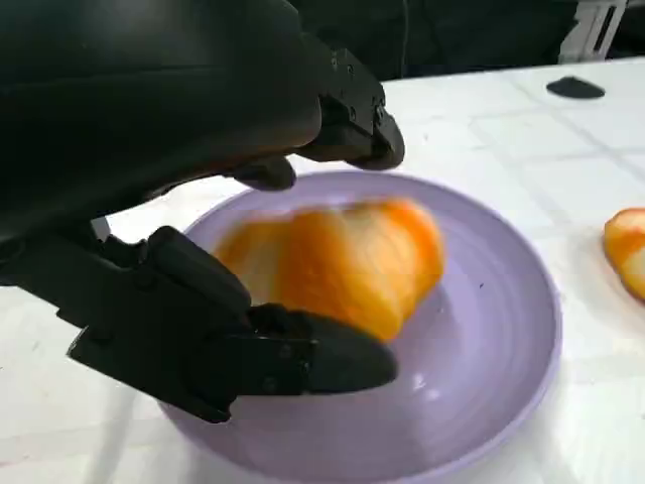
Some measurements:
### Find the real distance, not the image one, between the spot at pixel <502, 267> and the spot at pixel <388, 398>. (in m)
0.098 m.

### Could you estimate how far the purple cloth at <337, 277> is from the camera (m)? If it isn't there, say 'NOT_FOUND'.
NOT_FOUND

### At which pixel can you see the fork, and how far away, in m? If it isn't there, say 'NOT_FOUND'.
NOT_FOUND

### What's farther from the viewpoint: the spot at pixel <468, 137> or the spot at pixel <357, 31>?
The spot at pixel <357, 31>.

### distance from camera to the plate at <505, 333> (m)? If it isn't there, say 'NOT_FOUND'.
0.193 m.

